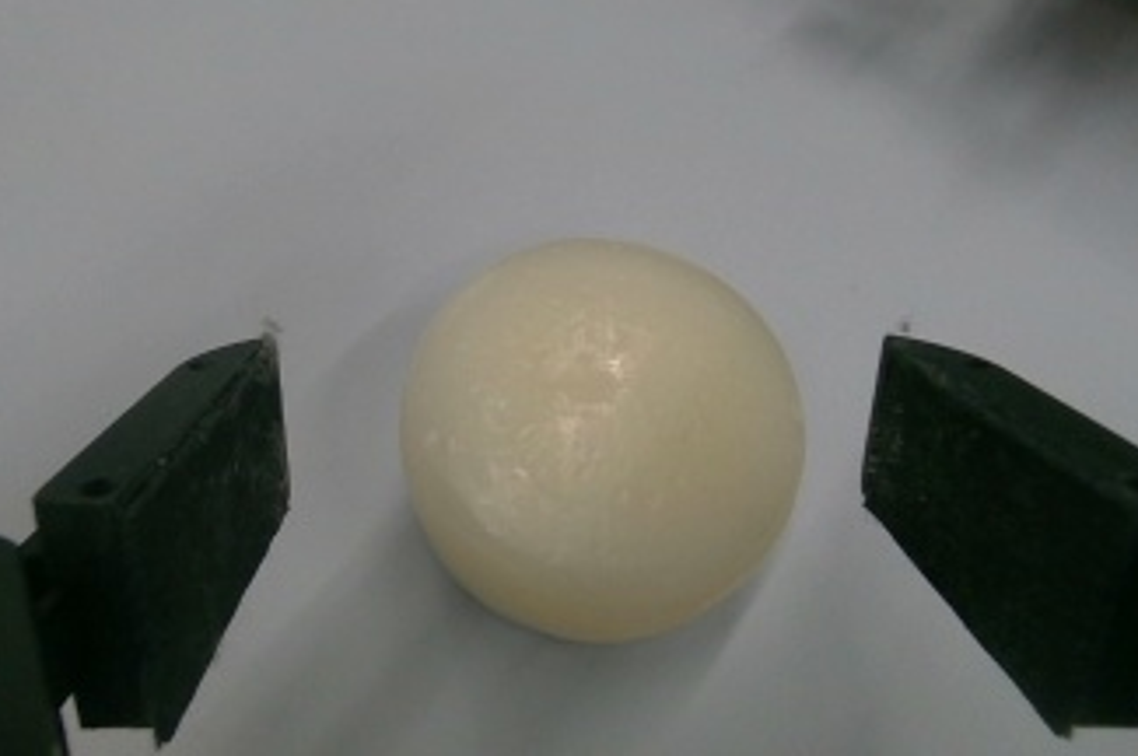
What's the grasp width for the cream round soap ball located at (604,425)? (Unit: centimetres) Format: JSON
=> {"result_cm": 6.2}
